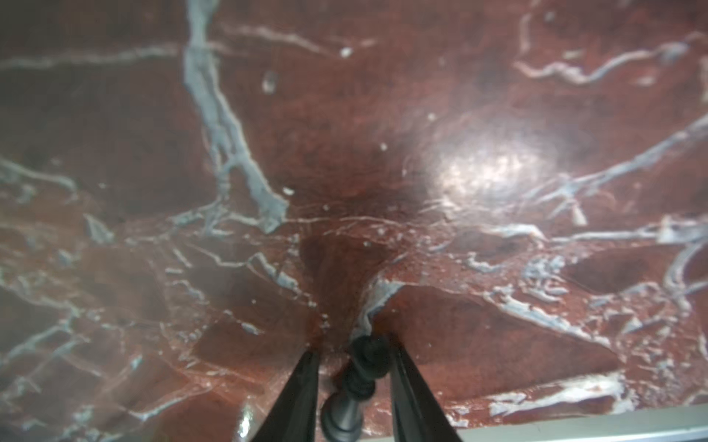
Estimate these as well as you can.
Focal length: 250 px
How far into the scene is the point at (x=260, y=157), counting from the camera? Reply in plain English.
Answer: 6.0 centimetres.
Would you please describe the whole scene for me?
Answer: The photo looks at a reddish-brown, marble-like surface crossed by pale, branching veins, with a bright patch of reflected light toward the right. Two dark gripper fingers reach in from the bottom, with a dark, knobbly object between them. A pale strip runs along the bottom right edge.
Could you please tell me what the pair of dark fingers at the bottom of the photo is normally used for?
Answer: Gripping and holding objects
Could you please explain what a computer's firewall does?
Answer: A firewall monitors network traffic and blocks connections that its rules do not allow.
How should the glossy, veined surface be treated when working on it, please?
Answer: Avoid dragging hard or sharp things across it, as its polished finish could get scratched.
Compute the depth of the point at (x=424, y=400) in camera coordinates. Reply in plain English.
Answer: Around 6.7 centimetres.
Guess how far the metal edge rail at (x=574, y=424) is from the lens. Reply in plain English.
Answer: Depth: 11.6 centimetres.
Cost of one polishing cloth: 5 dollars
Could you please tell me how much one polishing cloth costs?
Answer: One polishing cloth costs 5 dollars.
